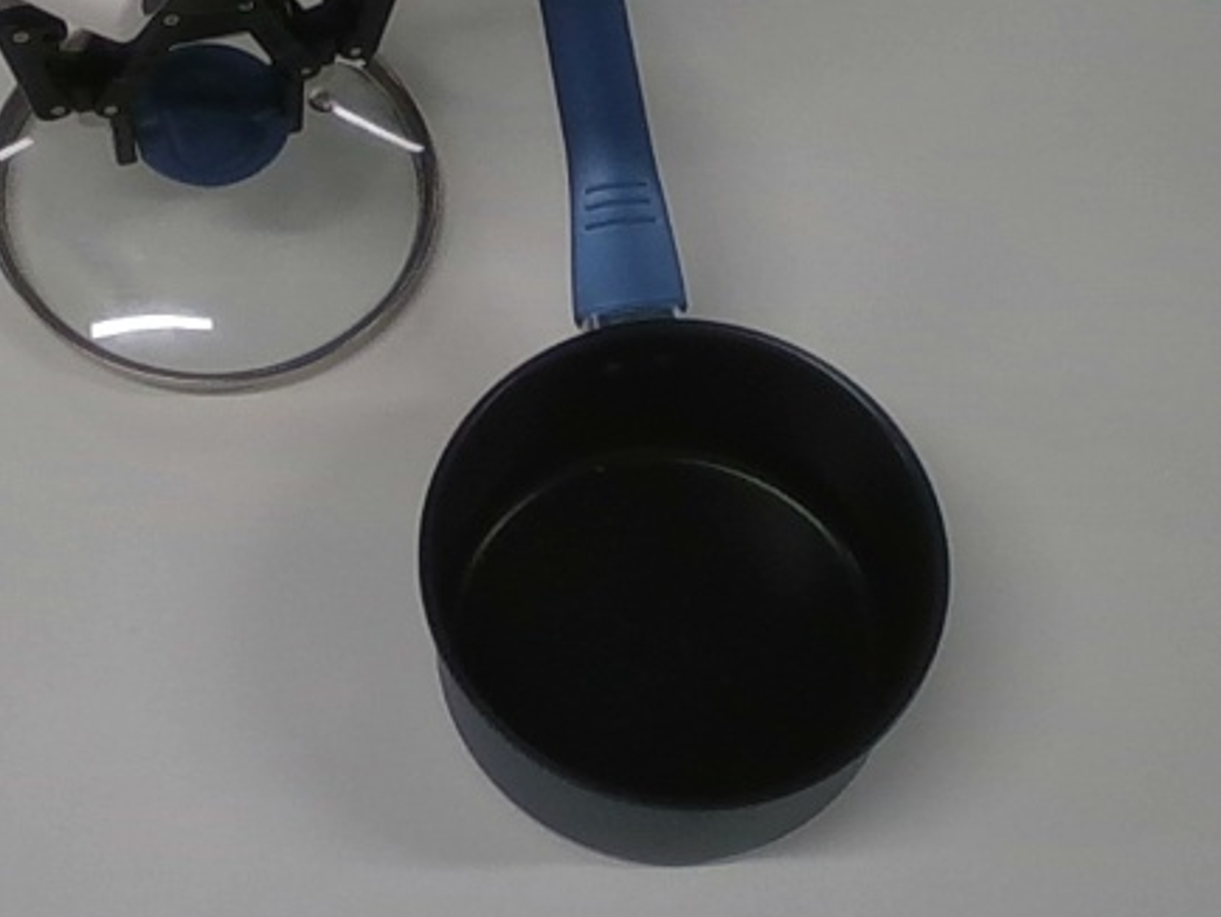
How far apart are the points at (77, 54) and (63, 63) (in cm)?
0.7
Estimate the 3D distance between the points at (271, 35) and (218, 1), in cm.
6.3
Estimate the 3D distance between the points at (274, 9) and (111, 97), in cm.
7.0
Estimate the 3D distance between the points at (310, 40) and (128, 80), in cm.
6.9
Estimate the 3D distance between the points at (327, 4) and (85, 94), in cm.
9.1
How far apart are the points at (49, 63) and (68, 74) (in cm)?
2.4
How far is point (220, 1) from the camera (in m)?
0.790
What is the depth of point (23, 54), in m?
0.833
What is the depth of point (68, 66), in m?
0.867
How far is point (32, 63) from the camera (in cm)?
83.9
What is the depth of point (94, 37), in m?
0.870
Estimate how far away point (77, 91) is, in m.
0.870
